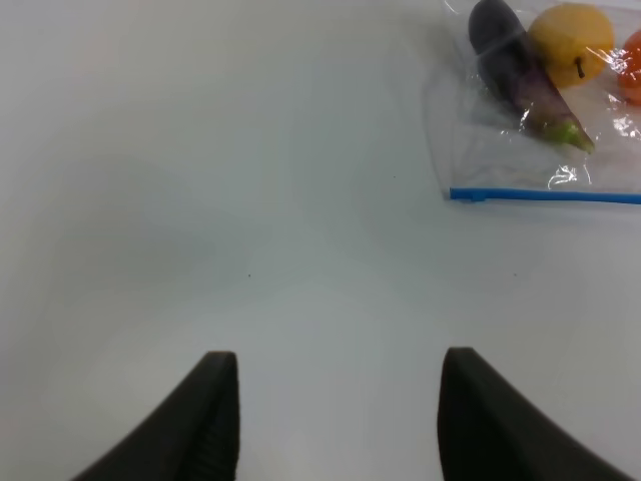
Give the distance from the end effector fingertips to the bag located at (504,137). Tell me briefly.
Distance is 434 mm.
